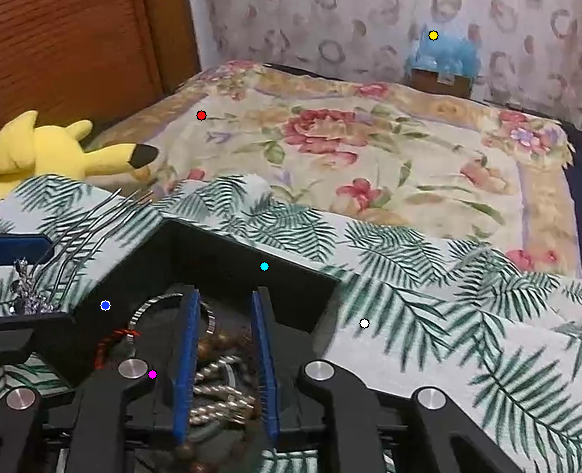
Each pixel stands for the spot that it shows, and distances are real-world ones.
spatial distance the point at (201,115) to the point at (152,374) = 1.098 m
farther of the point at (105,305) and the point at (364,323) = the point at (364,323)
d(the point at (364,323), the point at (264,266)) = 0.082 m
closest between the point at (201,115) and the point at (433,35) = the point at (201,115)
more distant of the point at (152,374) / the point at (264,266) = the point at (264,266)
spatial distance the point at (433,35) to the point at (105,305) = 1.909 m
